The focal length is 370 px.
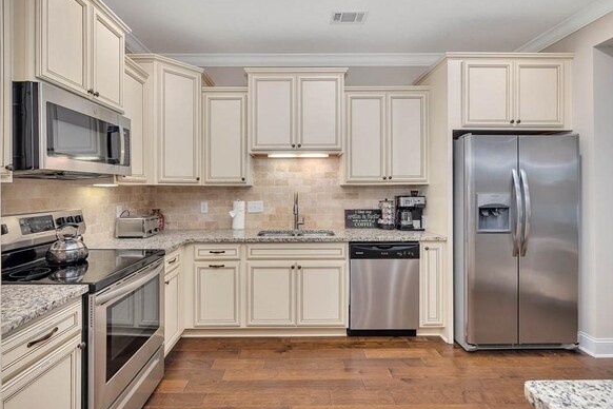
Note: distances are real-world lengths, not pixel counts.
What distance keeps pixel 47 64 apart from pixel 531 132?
3.63 m

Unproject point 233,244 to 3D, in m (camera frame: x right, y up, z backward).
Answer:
(-0.64, -0.35, -3.29)

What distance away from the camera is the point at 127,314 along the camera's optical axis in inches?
80.1

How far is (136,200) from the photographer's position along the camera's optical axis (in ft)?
11.8

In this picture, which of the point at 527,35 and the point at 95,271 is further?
the point at 527,35

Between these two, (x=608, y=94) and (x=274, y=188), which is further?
(x=274, y=188)

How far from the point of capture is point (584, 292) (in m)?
3.00

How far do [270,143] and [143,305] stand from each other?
6.11 ft

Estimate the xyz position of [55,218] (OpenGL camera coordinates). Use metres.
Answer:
(-1.54, -0.09, -2.31)

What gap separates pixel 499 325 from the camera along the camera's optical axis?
2.97 metres

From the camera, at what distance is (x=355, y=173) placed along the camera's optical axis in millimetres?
3648

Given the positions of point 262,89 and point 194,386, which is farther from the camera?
point 262,89

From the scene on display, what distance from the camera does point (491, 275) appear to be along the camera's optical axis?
2968 mm

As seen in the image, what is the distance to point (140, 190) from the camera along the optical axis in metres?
3.70

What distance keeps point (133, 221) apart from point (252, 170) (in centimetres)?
127

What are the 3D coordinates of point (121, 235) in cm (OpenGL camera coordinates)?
(-155, -26, -315)

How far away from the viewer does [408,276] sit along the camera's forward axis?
327 centimetres

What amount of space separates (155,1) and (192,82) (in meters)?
0.76

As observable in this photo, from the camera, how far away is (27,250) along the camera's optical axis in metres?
2.03

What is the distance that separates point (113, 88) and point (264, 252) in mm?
1708

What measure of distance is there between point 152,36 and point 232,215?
1.82 metres

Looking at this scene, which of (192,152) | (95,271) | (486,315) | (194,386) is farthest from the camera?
(192,152)

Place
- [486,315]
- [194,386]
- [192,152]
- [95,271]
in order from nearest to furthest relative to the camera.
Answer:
[95,271]
[194,386]
[486,315]
[192,152]
